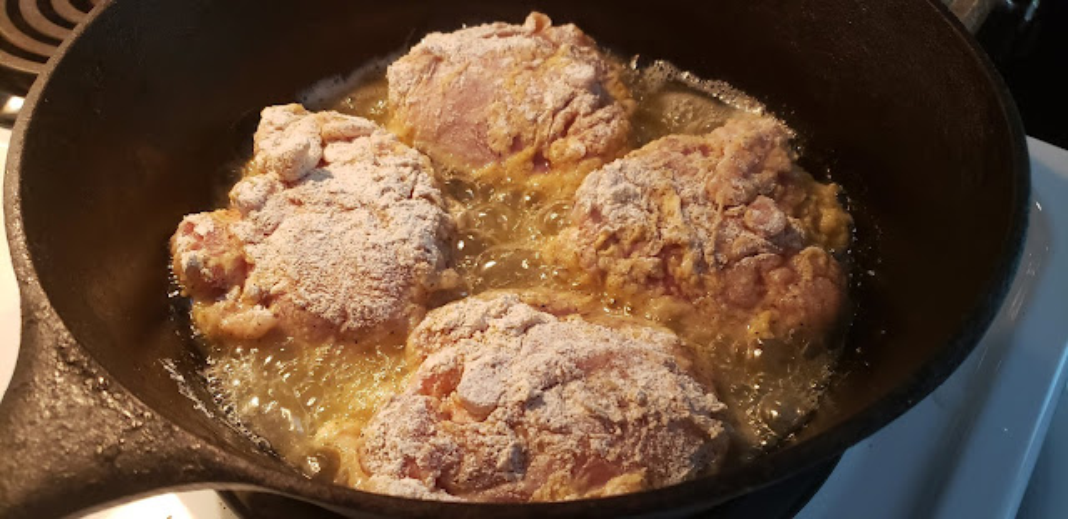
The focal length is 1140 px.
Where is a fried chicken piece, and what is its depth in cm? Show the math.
Location: (539, 409)
Opposite edges: (369, 423), (723, 406)
Apparent span = √((723 − 369)² + (423 − 406)²) = 354 px
Real span ≈ 11.5 cm
Distance = focal length × real span ÷ apparent span = 1140 × 11.5 ÷ 354 = 37.0 cm
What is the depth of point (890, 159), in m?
0.45
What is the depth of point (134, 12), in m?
0.43
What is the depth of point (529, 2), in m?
0.54
